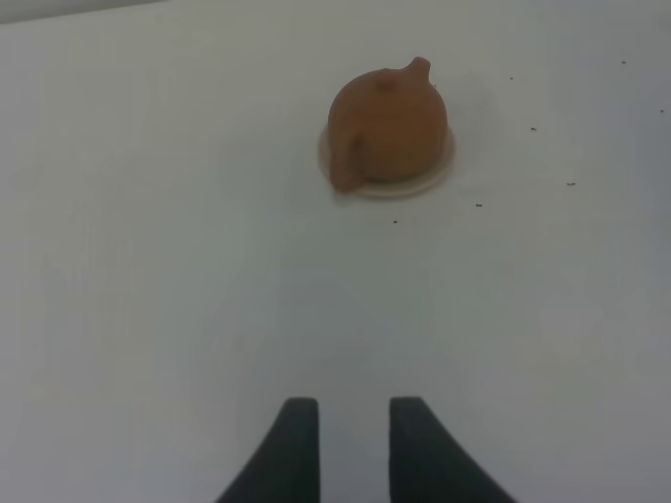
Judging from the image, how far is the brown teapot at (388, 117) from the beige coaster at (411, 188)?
That's roughly 0.055 meters.
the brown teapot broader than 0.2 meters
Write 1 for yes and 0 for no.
0
